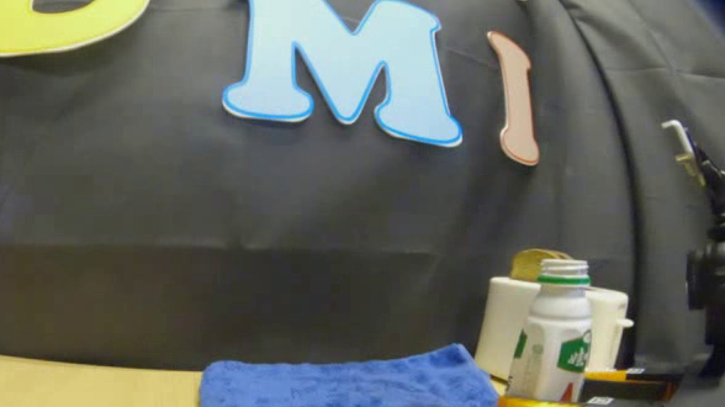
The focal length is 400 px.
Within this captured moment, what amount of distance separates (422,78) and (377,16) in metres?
0.147

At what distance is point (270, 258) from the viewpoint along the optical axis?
478mm

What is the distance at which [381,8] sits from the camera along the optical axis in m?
0.637

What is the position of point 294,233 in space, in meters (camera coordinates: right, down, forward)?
(-0.088, 0.044, 0.495)

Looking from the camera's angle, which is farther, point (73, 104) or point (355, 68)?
point (355, 68)

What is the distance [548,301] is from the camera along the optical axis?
0.250 metres

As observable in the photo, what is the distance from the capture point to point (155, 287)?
1.351 feet

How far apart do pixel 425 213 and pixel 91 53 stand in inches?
21.49

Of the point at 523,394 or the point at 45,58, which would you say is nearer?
the point at 523,394

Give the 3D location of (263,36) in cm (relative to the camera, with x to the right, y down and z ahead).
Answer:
(-12.2, -29.0, 53.1)

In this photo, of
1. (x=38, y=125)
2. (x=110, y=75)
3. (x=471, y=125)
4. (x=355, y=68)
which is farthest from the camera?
(x=471, y=125)

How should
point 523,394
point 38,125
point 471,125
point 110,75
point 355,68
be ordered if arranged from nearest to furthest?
point 523,394, point 38,125, point 110,75, point 355,68, point 471,125

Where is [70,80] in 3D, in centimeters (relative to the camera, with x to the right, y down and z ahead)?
(-36.3, -21.4, 39.8)

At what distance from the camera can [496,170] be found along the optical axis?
2.169 ft

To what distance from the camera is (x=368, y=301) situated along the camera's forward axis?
0.531 metres

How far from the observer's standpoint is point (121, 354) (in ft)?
1.268

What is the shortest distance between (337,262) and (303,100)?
0.841ft

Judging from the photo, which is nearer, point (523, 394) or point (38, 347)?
point (523, 394)

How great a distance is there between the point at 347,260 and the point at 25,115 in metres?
0.494

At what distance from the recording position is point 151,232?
415mm

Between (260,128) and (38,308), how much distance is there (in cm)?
40.0

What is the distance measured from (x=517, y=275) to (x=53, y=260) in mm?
655

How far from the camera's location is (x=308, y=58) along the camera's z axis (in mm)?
548
